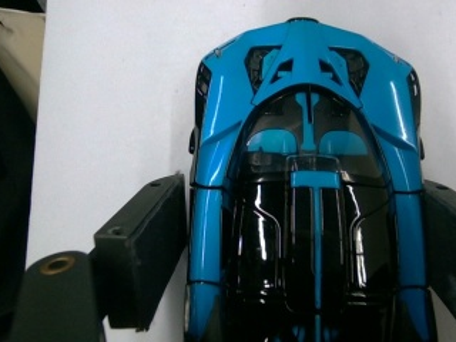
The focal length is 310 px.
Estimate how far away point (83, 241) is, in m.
0.107
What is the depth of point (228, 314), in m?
0.069
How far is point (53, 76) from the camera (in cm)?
12.3
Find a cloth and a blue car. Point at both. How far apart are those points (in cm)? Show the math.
Cloth: at (9, 27), depth ≈ 23.2 cm
Blue car: at (307, 258), depth ≈ 6.8 cm
Difference in the image plane ≈ 23.7 cm
Depth difference = 23.2 - 6.8 = 16.4 cm
Total distance = √(difference in the image plane² + depth difference²) = √(23.7² + 16.4²) = 28.8 cm
